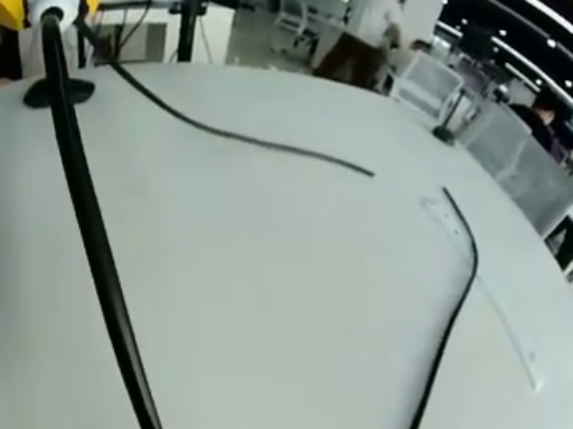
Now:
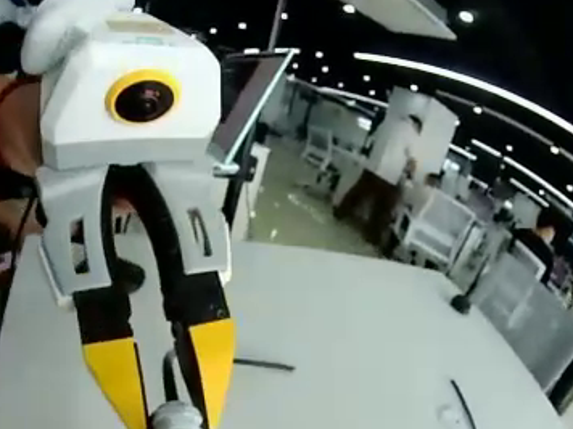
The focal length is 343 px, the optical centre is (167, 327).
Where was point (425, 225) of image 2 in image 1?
[410, 85]
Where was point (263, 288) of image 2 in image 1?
[219, 93]
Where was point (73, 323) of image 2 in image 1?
[23, 135]
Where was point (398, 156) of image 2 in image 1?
[378, 20]
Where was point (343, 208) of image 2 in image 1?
[323, 69]
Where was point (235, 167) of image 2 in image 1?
out of view
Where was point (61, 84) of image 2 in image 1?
moved
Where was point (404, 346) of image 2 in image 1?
[379, 149]
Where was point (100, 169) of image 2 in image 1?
out of view
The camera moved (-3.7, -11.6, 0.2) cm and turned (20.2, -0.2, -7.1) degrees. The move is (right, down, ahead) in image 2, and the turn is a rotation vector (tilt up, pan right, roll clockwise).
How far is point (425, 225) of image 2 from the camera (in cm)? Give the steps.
Same point in image 1: (410, 85)
Lens distortion: too large to triangulate
Estimated depth ≈ 202.0 cm
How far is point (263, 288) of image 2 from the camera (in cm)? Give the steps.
Same point in image 1: (219, 93)
Lens distortion: too large to triangulate
Estimated depth ≈ 53.3 cm
